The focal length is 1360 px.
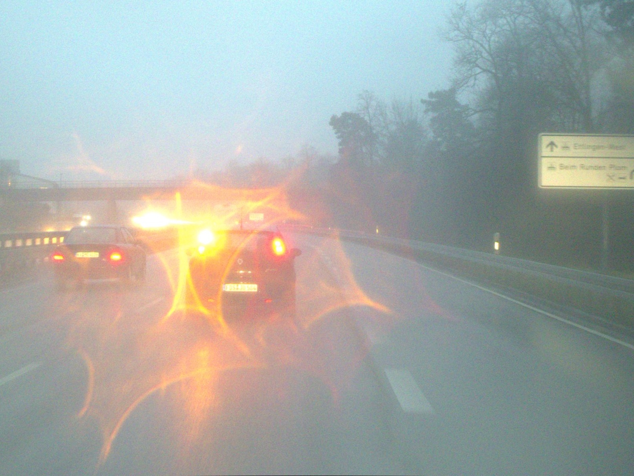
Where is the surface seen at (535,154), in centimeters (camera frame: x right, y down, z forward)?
(693, -263, 4319)

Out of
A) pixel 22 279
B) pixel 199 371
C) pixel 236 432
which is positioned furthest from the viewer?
pixel 22 279

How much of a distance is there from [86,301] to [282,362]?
993 centimetres

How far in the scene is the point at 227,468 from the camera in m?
8.30

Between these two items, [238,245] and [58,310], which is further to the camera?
[58,310]

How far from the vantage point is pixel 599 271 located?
43076 millimetres

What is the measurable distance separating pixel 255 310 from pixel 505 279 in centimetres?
2533

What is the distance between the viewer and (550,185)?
141ft

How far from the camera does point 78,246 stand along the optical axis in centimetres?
2803

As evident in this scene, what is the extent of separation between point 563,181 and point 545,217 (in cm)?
126

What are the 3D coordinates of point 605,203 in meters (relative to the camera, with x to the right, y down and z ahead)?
(9.11, -1.07, 43.03)

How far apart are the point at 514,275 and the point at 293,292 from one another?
2510 cm

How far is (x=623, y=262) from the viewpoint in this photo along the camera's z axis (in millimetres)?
42981

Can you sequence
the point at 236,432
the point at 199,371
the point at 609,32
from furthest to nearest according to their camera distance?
1. the point at 609,32
2. the point at 199,371
3. the point at 236,432

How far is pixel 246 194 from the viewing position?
62.7 feet

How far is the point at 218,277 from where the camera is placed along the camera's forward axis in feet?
62.4

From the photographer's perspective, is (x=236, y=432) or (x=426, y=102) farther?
(x=426, y=102)

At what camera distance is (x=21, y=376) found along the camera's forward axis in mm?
13032

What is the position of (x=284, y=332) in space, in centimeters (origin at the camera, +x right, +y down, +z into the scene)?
(-45, 131, 1900)

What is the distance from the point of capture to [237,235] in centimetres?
1921

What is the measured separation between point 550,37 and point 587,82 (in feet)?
5.98

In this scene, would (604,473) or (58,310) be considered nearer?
(58,310)

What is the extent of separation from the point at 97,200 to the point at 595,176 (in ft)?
65.8
